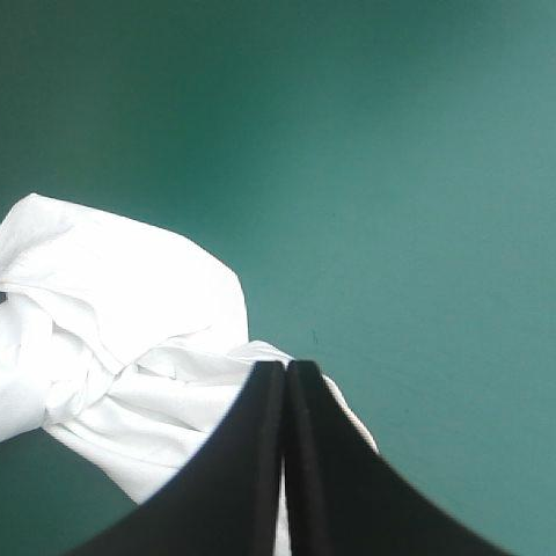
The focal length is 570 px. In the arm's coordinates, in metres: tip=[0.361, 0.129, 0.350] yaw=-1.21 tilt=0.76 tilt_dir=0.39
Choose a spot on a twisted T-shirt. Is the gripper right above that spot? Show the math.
Twisted T-shirt: at (95, 348)
Where the gripper would land: (287, 460)
Offset right in the image ≈ -0.131 m
Offset up in the image ≈ 0.069 m
Image right, in the arm's axes = (cos(yaw), sin(yaw)) = (cos(-1.21), sin(-1.21)) = (0.353, -0.936)
Image up, in the arm's axes = (-sin(yaw), cos(yaw)) = (0.936, 0.353)
Move = offset right × image right + offset up × image up = -0.131 × (0.353, -0.936) + 0.069 × (0.936, 0.353) = (0.018, 0.147) m
New position = tip + move = (0.361, 0.129) + (0.018, 0.147) = (0.379, 0.276) m
Distance to move = √(0.018² + 0.147²) = 0.148 m
Lined up (within 0.02 m)? 0.148 ≥ 0.02, so no
